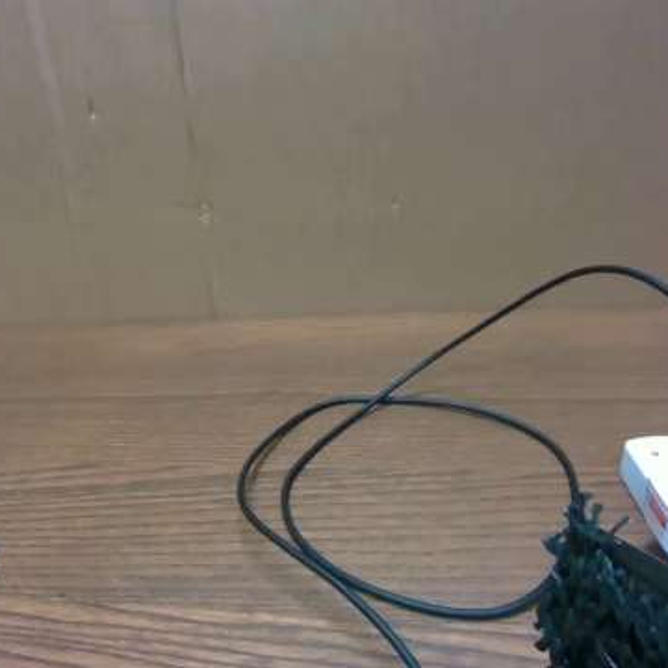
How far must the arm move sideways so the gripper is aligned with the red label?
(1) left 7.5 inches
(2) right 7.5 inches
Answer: 2
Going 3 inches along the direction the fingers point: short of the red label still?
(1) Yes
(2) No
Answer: 1
